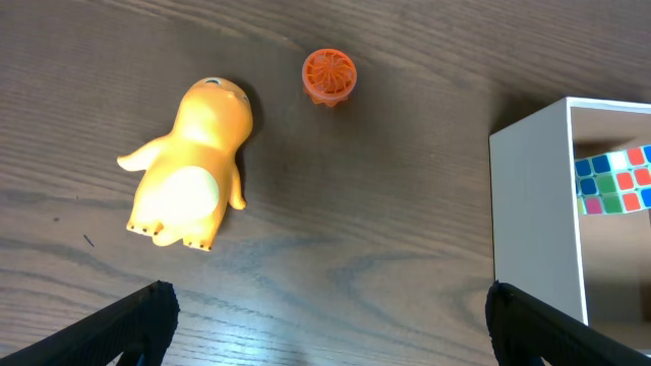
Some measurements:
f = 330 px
direct distance the point at <100, 37>–the point at <401, 48> (centimeters): 30.0
the point at <100, 37> z-depth (centimeters): 31.4
sensor-to-point at <460, 74> distance (centimeters): 35.5
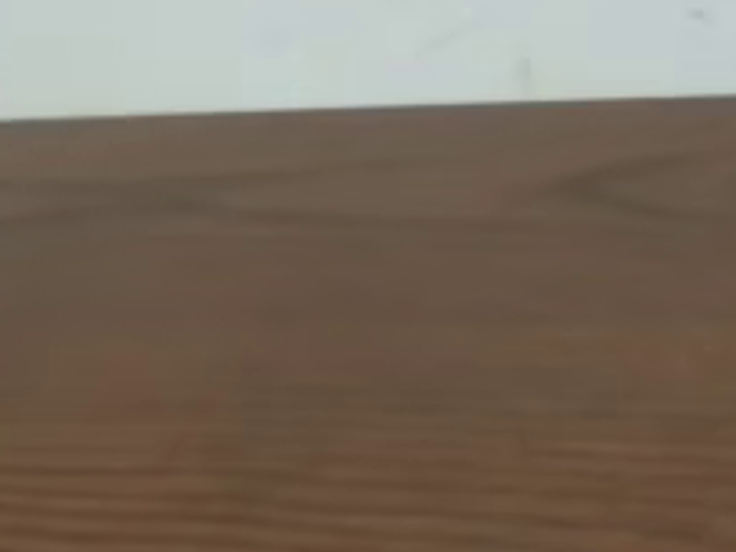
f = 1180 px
direct distance the point at <225, 532>–the point at <351, 279> (centimeters): 14.6
the point at <146, 290> z-depth (centimeters): 49.6
sensor-to-point at <441, 387> distance (centimeters): 40.9
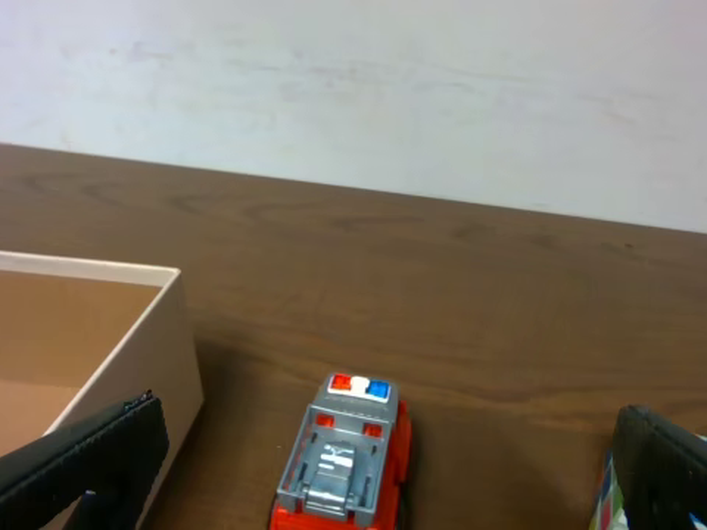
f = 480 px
direct distance the point at <444, 171>–the point at <215, 149> (centimeters): 29.5
the point at <497, 150> z-depth (centimeters): 55.1
sensor-to-point at <503, 320> distance (centimeters): 39.7
